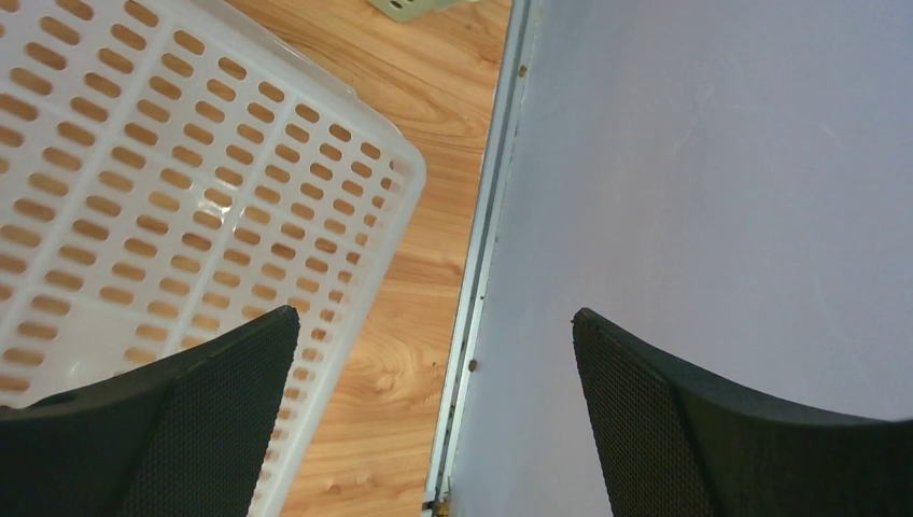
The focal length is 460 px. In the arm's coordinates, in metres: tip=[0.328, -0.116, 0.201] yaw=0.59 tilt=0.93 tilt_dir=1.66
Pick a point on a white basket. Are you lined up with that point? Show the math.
White basket: at (210, 183)
Spot straight below the gripper: (301, 268)
Error right in the image ≈ -0.047 m
Error up in the image ≈ 0.050 m
Image right, in the arm's axes = (cos(yaw), sin(yaw)) = (cos(0.59), sin(0.59)) = (0.831, 0.556)
Image up, in the arm's axes = (-sin(yaw), cos(yaw)) = (-0.556, 0.831)
Move = error right × image right + error up × image up = -0.047 × (0.831, 0.556) + 0.050 × (-0.556, 0.831) = (-0.067, 0.015) m
New position = tip + move = (0.328, -0.116) + (-0.067, 0.015) = (0.261, -0.101) m
Distance to move = √((-0.067)² + 0.015²) = 0.069 m
Lined up (within 0.02 m)? 0.069 ≥ 0.02, so no
